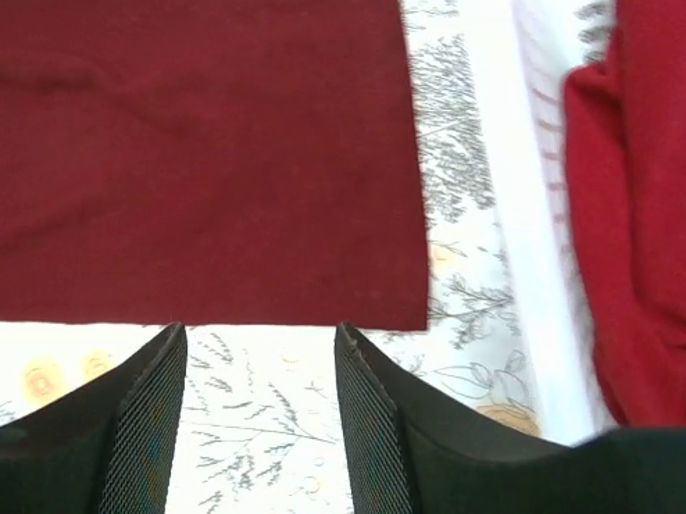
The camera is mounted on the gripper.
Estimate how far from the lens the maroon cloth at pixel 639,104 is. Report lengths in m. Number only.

0.179

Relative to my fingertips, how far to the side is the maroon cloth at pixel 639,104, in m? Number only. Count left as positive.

-0.125

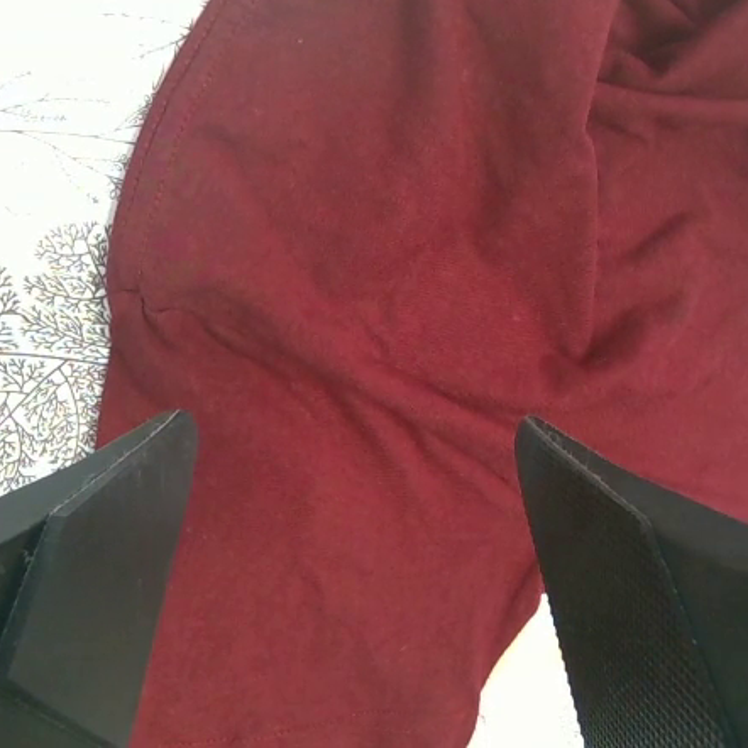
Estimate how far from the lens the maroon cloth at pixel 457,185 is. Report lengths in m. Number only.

0.226

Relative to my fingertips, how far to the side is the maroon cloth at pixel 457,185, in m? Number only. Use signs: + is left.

-0.035

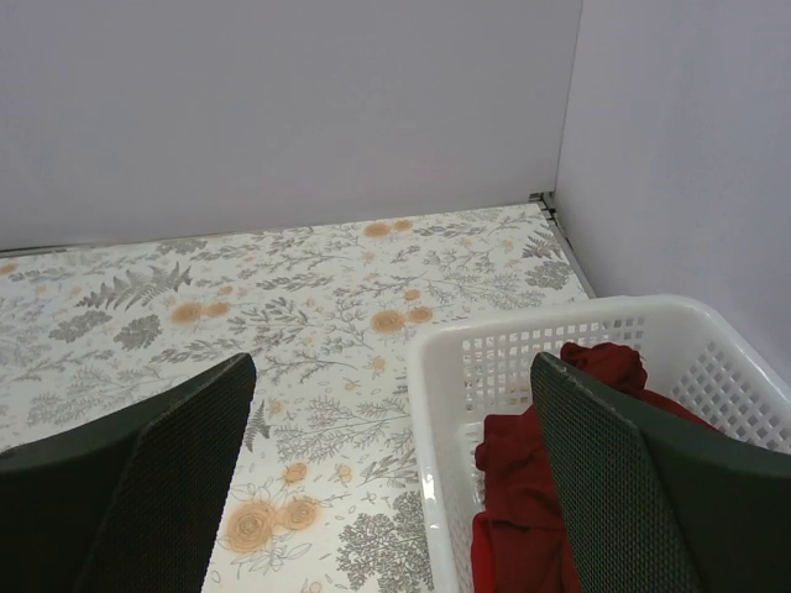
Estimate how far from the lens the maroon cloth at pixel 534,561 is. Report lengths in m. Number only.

0.300

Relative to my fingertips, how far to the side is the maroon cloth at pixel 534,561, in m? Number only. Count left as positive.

-0.088

